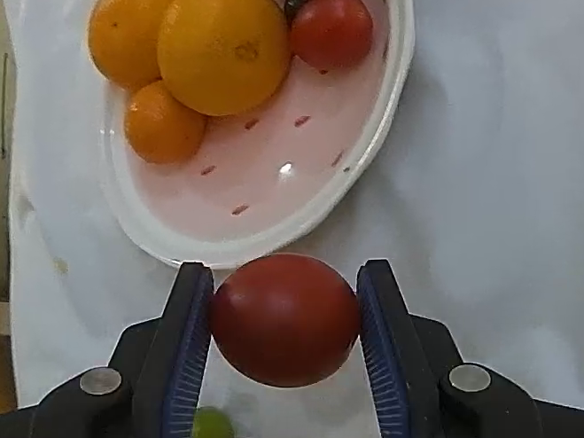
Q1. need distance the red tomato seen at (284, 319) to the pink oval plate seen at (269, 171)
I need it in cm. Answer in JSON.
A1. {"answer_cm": 14.8}

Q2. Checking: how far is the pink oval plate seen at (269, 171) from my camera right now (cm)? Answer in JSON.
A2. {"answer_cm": 25.4}

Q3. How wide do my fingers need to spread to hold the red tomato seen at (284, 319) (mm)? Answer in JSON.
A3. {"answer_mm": 31}

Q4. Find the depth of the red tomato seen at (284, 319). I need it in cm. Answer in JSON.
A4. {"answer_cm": 10.8}

